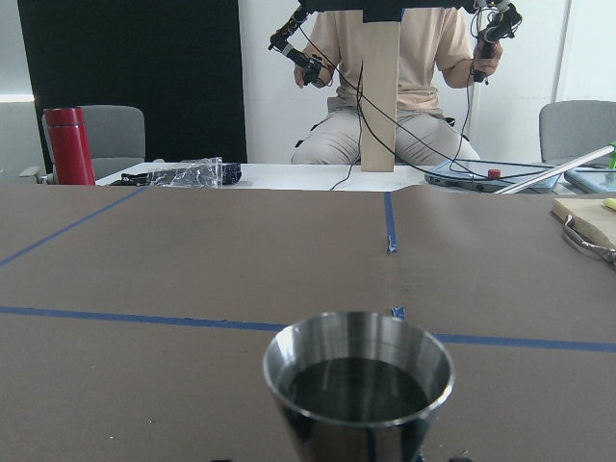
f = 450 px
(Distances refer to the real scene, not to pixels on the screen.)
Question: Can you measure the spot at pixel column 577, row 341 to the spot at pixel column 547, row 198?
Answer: Roughly 39.0 centimetres in a straight line.

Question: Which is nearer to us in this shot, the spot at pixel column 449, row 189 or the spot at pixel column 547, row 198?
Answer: Pretty sure it's the spot at pixel column 547, row 198.

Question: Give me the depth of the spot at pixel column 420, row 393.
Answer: I'd say 12.5 centimetres.

